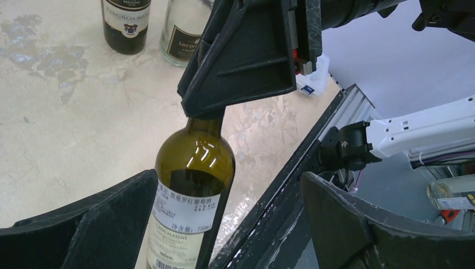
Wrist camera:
By how much, and which way, is the bottle at column 126, row 13 off to the side of the gripper? -> 17.0 cm left
what sideways move puts the gripper in line with the label at column 184, row 40? -> 9.4 cm left
Does the TCP fall short of the label at column 184, row 40 after 23 cm along its heading? -> yes
